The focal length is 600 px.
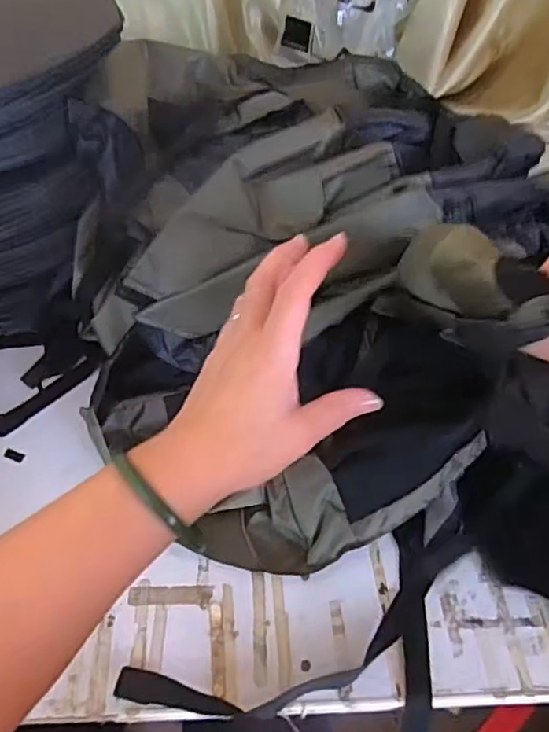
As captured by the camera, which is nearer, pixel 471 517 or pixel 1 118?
pixel 1 118

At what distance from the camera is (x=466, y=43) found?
831 mm

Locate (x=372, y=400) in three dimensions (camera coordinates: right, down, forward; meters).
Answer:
(0.058, 0.020, 0.359)

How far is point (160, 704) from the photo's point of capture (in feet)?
1.497

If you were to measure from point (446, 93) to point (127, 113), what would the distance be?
57.3 cm

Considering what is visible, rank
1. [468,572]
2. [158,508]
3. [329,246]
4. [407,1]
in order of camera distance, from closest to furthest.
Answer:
1. [158,508]
2. [329,246]
3. [468,572]
4. [407,1]

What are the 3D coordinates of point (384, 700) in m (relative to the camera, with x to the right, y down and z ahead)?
(0.083, 0.255, 0.470)

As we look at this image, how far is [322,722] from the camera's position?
529 millimetres

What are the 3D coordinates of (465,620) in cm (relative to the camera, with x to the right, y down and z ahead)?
(15.9, 21.2, 51.3)

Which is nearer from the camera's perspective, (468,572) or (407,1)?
(468,572)

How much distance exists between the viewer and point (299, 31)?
31.35 inches

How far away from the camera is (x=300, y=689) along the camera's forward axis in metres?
0.470

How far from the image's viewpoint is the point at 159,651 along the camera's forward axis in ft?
1.565

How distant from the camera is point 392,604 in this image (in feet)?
1.687

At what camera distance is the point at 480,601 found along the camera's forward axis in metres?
0.522

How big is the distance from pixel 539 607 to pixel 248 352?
1.230 ft

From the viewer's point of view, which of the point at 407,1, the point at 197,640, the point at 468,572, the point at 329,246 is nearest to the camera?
the point at 329,246

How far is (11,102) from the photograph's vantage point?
486 millimetres

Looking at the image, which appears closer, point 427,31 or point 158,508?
point 158,508

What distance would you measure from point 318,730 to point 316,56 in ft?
2.613

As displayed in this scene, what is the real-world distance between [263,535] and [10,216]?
1.226ft

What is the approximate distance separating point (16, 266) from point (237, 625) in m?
0.390

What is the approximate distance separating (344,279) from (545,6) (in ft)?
2.035
